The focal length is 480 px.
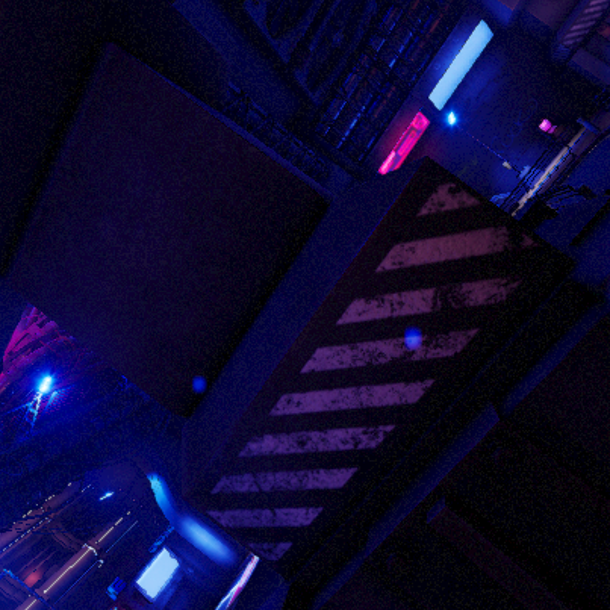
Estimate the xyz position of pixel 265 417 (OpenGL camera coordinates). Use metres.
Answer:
(-0.26, -0.74, -3.09)

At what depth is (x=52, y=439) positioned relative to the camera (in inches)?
938

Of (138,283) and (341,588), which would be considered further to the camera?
(138,283)

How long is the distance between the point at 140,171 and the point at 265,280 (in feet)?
3.84

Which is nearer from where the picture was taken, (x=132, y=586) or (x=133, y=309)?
(x=133, y=309)

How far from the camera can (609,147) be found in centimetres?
1929

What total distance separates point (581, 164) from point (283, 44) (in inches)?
524

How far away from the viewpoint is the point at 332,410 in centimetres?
299

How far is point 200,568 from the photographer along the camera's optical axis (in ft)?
93.7

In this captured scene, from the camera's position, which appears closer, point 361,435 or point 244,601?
point 361,435

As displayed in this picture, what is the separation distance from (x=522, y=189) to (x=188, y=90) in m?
29.2

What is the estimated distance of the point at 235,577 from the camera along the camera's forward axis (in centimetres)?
2788

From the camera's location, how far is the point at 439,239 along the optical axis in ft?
9.00

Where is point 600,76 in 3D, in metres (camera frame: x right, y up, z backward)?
(14.09, 10.71, -25.24)

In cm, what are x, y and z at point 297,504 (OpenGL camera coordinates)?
(-5, -135, -312)

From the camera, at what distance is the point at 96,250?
366 cm

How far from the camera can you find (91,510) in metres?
35.2

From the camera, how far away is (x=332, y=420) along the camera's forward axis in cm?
300

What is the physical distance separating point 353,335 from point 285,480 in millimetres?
1095

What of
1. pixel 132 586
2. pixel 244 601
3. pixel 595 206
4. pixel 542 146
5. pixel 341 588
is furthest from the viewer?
pixel 542 146

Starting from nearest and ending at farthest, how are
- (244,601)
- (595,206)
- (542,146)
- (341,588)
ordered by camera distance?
(341,588) < (595,206) < (244,601) < (542,146)

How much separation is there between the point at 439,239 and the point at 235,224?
4.59 ft

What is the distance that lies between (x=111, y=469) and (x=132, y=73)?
125ft
